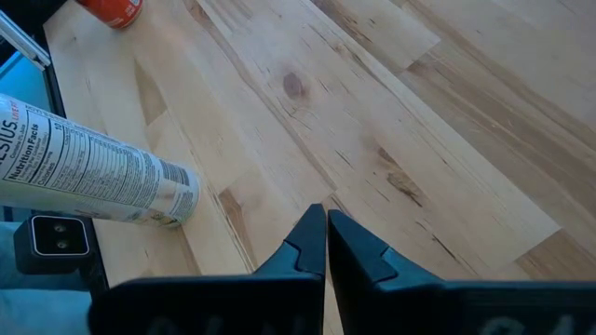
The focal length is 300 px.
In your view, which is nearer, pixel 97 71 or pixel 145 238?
pixel 145 238

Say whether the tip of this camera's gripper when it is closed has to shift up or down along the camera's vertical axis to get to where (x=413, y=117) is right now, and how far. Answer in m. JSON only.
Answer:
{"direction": "up", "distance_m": 0.055}

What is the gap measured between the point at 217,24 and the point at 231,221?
0.22 metres

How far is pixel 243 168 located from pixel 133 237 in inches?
5.16

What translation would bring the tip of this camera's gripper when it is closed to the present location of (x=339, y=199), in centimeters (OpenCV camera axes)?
(1.6, 0.5, 11.5)

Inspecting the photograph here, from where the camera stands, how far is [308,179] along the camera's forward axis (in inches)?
9.37

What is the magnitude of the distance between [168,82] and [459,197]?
12.22 inches

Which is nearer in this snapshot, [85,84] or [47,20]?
[85,84]

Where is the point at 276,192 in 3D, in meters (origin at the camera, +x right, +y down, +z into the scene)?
(-0.022, 0.020, 0.245)

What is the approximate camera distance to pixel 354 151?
23.1 cm

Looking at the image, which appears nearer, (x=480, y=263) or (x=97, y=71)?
(x=480, y=263)

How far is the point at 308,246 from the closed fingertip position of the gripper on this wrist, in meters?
0.04

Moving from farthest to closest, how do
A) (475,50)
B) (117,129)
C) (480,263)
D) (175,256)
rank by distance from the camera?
(117,129), (175,256), (475,50), (480,263)

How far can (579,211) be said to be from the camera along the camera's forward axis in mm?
170

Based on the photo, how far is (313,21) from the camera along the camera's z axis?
0.929 ft

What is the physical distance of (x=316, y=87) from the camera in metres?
0.26

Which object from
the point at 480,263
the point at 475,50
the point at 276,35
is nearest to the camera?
the point at 480,263

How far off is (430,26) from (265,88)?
0.15 m

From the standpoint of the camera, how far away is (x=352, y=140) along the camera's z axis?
234 mm

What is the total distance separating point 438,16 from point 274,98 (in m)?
0.15

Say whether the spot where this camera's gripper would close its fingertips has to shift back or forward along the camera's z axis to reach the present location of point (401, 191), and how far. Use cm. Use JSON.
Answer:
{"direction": "forward", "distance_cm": 10.0}

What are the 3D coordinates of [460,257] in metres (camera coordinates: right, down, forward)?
(0.096, 0.055, 0.185)

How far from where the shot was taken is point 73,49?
43.6 cm

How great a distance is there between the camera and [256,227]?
24.3cm

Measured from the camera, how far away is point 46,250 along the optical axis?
0.847 ft

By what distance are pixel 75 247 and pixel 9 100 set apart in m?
0.18

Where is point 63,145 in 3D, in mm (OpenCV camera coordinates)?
(-137, -12, 171)
